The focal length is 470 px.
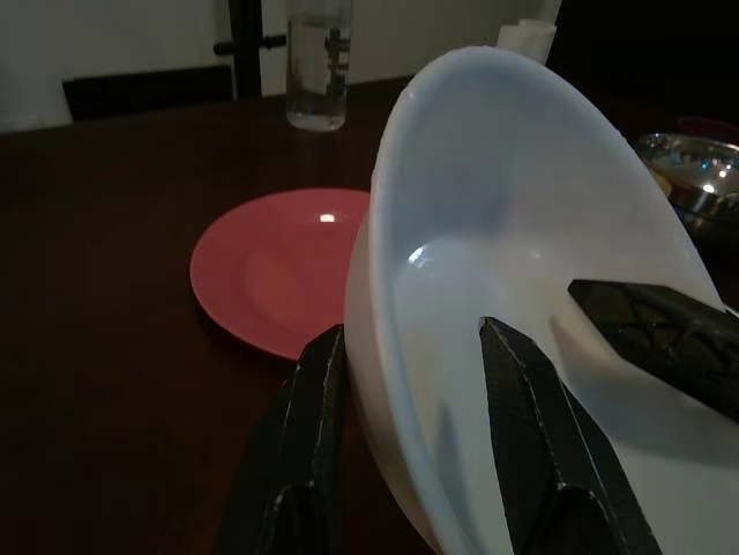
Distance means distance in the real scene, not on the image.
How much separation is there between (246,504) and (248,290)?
0.868ft

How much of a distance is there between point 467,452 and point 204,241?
0.885 feet

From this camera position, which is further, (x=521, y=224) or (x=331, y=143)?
(x=331, y=143)

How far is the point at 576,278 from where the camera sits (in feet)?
0.558

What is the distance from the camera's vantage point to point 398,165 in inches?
3.70

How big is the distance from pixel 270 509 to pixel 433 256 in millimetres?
106

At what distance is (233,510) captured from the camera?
0.205ft

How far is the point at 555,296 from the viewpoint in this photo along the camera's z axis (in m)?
0.169

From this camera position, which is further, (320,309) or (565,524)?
(320,309)

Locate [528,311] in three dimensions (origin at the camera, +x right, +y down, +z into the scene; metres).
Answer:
(0.054, 0.012, 0.166)

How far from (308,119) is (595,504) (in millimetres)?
547

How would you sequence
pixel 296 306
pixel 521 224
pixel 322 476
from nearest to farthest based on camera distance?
1. pixel 322 476
2. pixel 521 224
3. pixel 296 306

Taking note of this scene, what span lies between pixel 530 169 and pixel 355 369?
108 mm

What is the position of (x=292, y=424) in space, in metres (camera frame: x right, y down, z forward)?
(-0.013, 0.023, 0.074)

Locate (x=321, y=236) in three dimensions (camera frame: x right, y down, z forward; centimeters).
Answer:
(-4.5, -3.2, 38.1)

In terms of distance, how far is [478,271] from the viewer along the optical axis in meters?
0.163

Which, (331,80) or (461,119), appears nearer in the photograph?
(461,119)

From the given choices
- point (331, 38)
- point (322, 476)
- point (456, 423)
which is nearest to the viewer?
point (322, 476)

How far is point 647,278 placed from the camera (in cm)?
16.4

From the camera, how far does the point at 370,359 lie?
0.082 meters

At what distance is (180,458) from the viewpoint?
0.225m

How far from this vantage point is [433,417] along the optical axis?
0.122 meters

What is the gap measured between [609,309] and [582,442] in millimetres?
101
